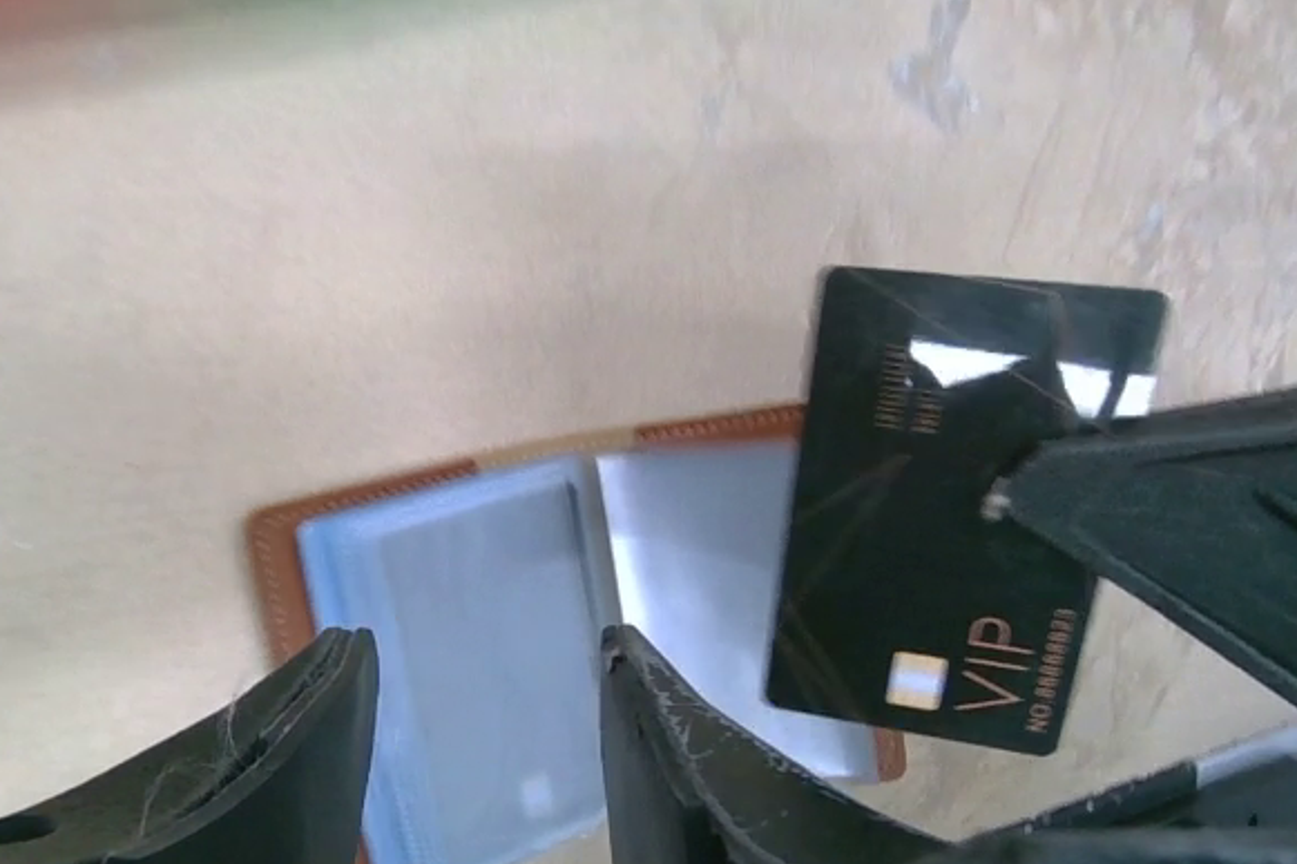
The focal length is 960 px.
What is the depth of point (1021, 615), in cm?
16.6
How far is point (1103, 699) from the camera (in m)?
0.34
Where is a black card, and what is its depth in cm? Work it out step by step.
Location: (969, 367)
Endpoints: (916, 731), (997, 280)
Apparent size = sqrt((997 - 916)**2 + (731 - 280)**2) = 458 px
Physical size ~ 8.1 cm
Depth = focal length * physical size / apparent size = 960 * 8.1 / 458 = 17.0 cm
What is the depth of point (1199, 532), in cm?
15.0
